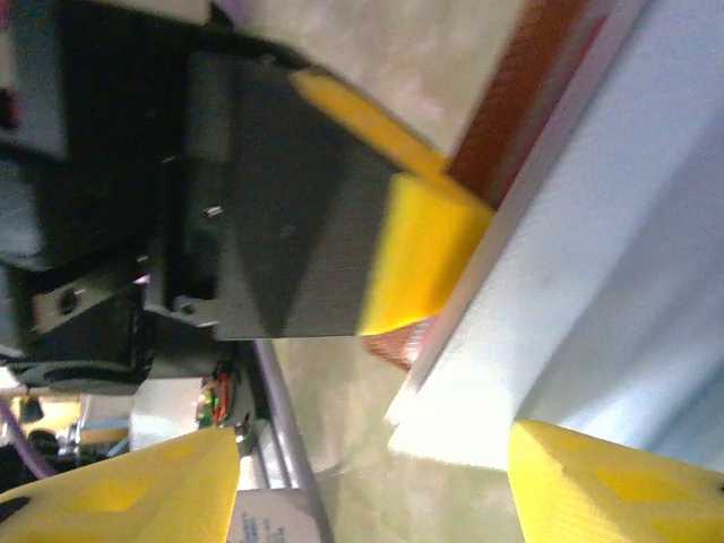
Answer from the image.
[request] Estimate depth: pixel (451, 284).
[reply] 97 mm.
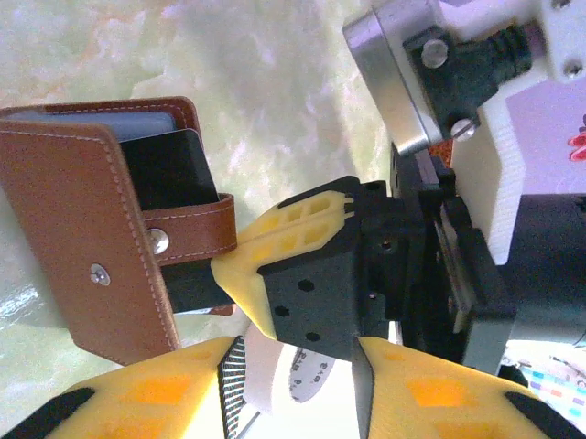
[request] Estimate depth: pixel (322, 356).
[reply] 340 mm.
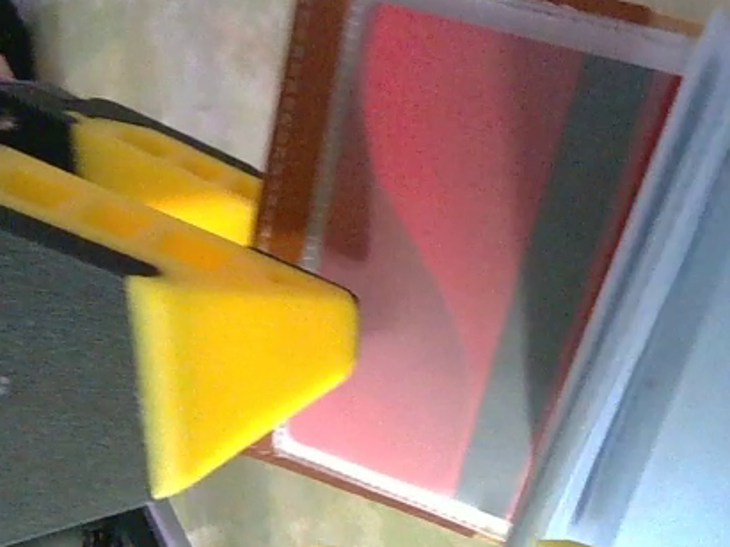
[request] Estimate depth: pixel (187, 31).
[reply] 281 mm.
